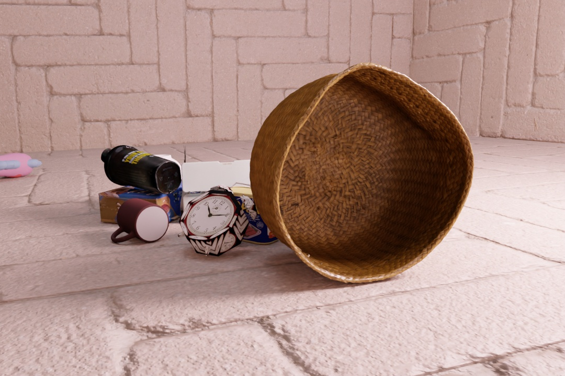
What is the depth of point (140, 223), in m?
0.890
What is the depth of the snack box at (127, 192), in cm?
112.3
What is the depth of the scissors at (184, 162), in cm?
108.9
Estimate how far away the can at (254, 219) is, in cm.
90.9
